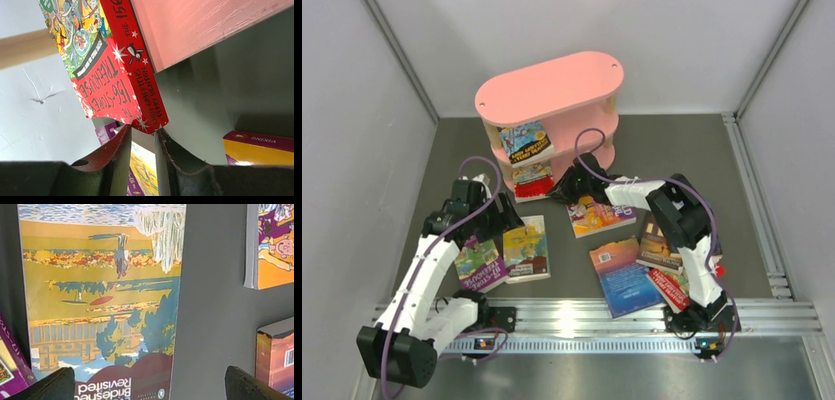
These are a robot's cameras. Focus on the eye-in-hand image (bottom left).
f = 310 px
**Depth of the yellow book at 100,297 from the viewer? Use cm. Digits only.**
24.0

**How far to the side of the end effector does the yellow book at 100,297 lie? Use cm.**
3.9 left

